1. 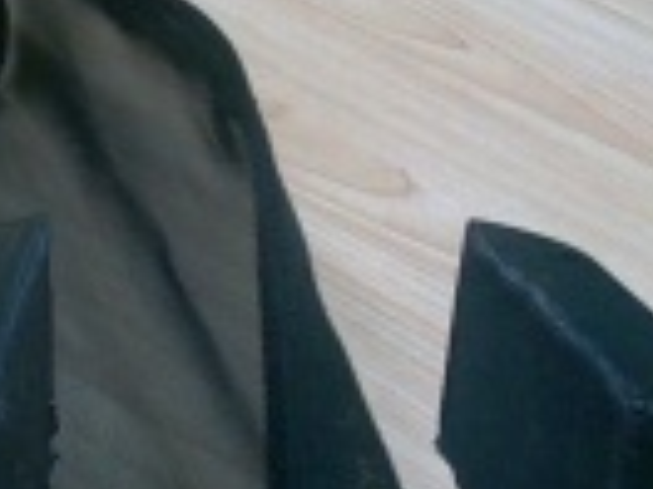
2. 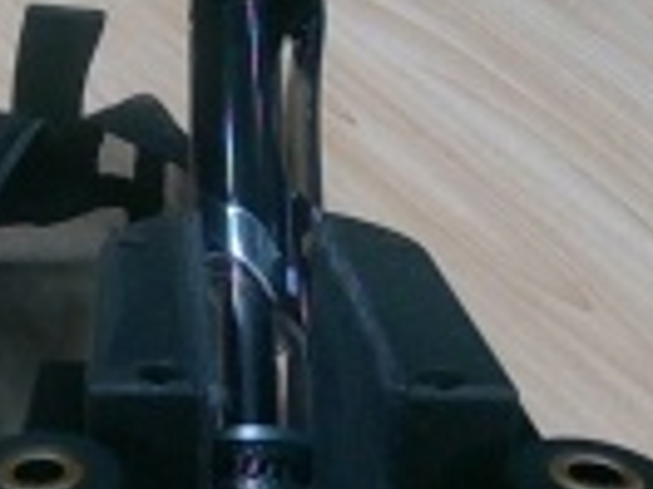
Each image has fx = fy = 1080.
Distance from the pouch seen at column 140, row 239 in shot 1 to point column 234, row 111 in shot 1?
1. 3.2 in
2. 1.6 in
1.

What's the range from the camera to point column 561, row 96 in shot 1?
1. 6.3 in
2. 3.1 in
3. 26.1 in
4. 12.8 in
4.

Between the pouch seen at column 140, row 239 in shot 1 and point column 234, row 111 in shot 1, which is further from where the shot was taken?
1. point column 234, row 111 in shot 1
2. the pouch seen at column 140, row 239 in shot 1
2.

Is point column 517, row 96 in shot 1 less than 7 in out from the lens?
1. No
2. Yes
1.

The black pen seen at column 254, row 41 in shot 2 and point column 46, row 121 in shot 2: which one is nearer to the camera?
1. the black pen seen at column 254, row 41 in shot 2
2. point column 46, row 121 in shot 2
1.

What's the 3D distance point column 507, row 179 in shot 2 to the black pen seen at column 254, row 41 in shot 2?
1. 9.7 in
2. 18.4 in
1.

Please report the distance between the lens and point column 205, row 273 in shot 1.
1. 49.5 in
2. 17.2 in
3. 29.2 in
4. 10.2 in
4.

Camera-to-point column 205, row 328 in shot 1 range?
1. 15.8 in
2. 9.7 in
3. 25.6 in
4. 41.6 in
2.

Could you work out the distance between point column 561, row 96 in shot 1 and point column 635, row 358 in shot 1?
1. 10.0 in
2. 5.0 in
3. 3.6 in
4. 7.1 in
1.

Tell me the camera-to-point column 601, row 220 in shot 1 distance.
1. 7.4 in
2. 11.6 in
2.

